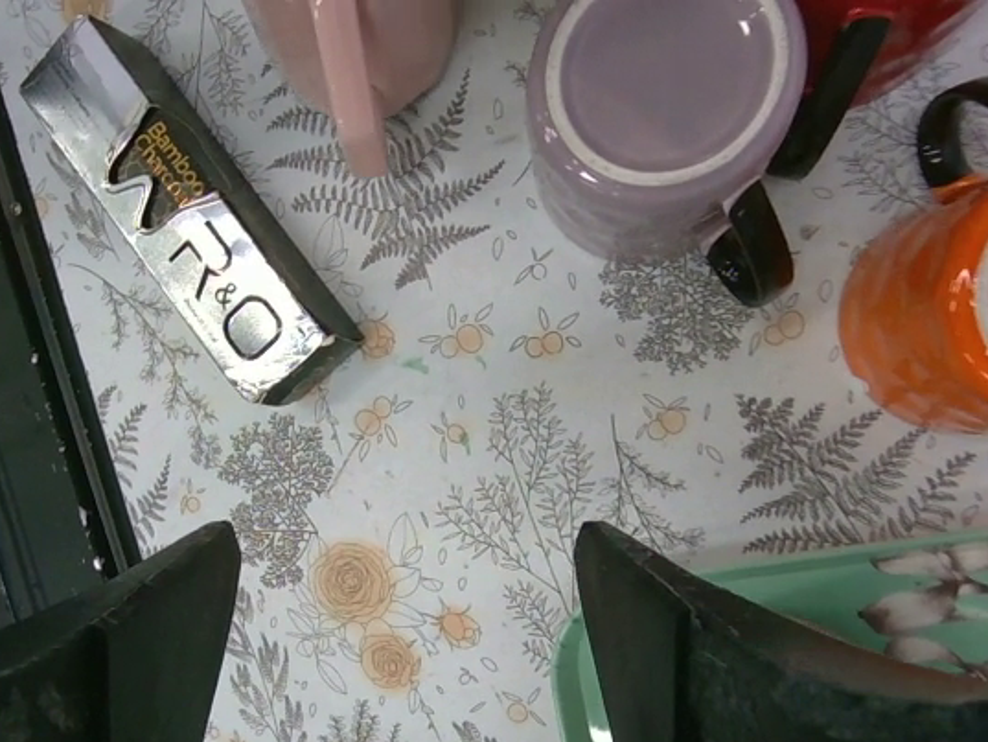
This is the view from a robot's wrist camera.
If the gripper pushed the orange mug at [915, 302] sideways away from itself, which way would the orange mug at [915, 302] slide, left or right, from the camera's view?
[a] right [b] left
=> a
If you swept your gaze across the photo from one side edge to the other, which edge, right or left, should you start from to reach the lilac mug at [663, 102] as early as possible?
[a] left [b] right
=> b
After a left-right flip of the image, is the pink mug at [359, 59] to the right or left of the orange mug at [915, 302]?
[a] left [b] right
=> b
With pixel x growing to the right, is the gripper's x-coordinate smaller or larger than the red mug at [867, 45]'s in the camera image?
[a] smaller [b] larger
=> a
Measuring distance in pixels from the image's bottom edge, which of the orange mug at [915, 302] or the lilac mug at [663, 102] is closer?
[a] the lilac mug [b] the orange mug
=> b
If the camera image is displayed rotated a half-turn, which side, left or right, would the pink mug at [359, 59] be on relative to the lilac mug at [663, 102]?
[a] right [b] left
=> a
